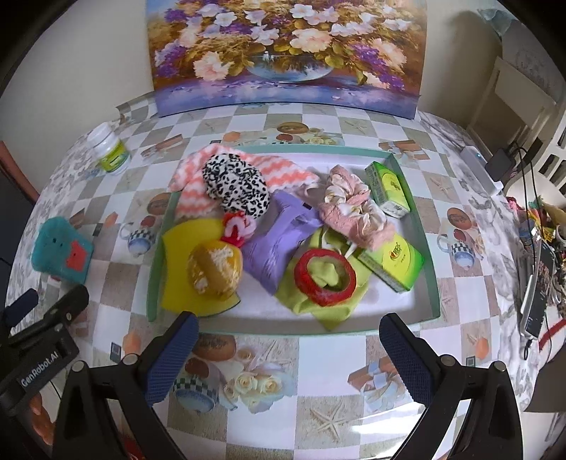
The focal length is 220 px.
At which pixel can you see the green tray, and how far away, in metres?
(417, 226), 0.219 metres

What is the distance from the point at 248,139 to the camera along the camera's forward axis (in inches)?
12.47

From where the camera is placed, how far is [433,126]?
14.27 inches

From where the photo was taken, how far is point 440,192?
27.4 cm

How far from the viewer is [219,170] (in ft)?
0.67

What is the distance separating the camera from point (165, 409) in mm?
157

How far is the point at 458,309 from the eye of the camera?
7.82 inches

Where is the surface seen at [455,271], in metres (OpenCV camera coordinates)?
(0.220, 0.028, 0.220)

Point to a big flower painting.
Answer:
(283, 53)

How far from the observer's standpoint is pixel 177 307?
0.586ft

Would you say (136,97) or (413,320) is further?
(136,97)

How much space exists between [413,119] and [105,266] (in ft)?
2.10

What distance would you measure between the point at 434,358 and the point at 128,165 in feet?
1.60

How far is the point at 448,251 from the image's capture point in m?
0.23

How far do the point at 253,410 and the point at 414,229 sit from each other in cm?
26.2

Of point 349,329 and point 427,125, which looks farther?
point 427,125

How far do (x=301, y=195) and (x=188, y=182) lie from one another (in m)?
0.14

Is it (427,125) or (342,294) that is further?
(427,125)

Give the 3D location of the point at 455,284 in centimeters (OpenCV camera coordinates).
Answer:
(21.4, 4.5, 21.2)

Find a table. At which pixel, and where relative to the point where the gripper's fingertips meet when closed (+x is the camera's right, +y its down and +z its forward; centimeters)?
(318, 357), offset (2.9, 6.7, 5.8)
